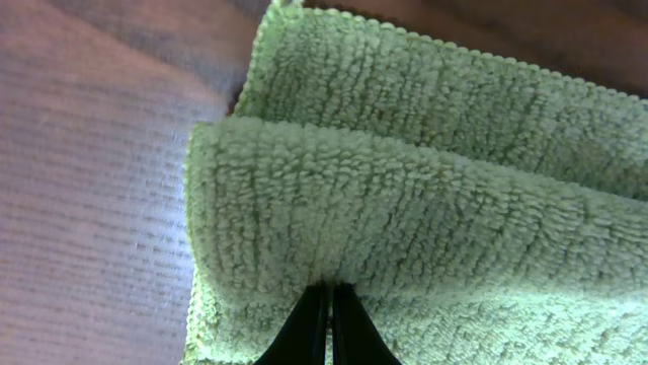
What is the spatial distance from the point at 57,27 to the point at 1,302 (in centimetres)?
8.9

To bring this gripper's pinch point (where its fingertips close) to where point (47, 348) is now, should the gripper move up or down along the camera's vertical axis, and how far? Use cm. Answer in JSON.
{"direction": "down", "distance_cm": 2.2}

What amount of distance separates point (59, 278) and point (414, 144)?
11.3 cm

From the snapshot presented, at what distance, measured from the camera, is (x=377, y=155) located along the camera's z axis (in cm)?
7.5

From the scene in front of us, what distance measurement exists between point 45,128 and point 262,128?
0.193 feet

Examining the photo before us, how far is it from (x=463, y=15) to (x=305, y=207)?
56mm

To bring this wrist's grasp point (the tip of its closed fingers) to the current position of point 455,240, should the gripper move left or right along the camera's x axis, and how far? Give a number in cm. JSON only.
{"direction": "right", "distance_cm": 3.2}

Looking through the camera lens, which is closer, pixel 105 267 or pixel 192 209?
pixel 192 209

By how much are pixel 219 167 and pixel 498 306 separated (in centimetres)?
8.5

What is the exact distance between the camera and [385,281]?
84 mm

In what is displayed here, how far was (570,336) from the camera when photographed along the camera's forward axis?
9.8 cm

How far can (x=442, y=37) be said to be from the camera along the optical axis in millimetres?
74

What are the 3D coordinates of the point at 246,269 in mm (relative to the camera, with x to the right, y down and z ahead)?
(-20, 21, 80)

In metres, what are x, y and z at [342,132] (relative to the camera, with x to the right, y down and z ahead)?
(0.004, -0.012, 0.077)

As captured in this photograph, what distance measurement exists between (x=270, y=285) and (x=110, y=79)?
6.4 cm

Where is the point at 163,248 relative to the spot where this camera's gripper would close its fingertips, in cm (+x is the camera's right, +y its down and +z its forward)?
(-4.7, -1.4, 0.1)

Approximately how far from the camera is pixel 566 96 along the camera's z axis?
7.9 centimetres

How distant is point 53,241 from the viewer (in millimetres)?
96

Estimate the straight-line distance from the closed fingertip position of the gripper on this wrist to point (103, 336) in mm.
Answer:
77

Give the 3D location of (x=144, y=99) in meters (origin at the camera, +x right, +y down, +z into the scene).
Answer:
(-0.045, -0.021, 0.081)

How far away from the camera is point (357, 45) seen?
0.07 meters

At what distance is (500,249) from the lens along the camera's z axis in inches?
3.14

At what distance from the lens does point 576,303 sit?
9.1 cm
